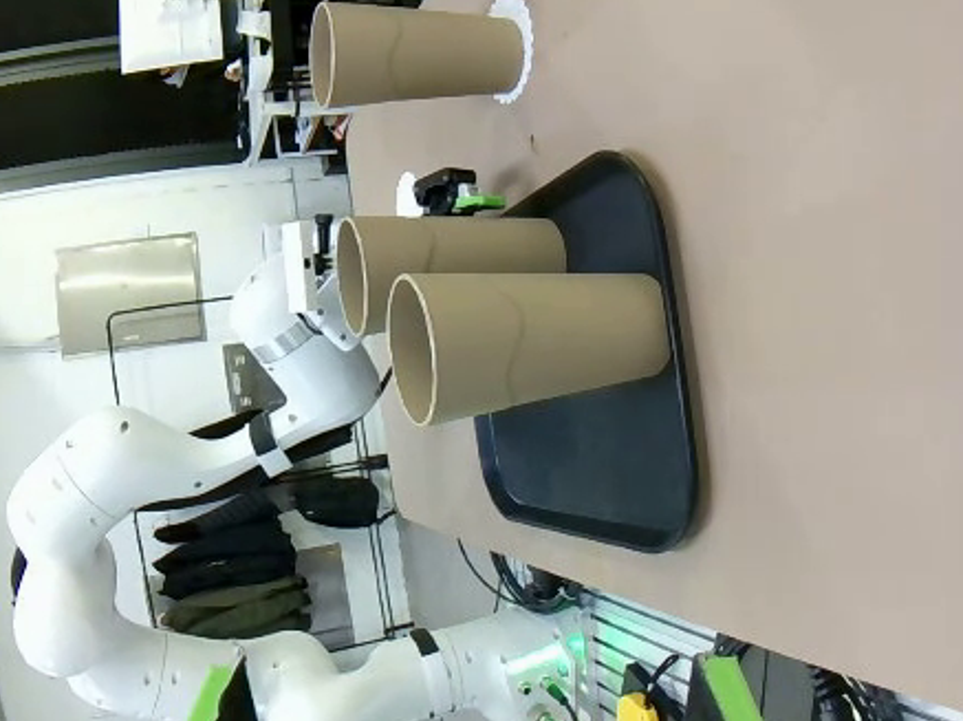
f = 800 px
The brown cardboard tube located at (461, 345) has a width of seventy millimetres.
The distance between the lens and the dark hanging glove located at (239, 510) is three thousand nine hundred fifty-one millimetres.
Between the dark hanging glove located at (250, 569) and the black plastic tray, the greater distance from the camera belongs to the dark hanging glove.
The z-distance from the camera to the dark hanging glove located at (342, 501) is four thousand sixty-four millimetres.
